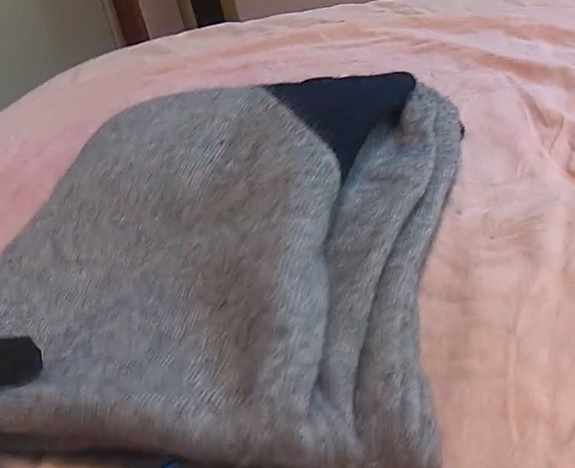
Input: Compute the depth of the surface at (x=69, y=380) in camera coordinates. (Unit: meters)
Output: 0.186
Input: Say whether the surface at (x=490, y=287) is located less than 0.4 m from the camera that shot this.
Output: Yes.
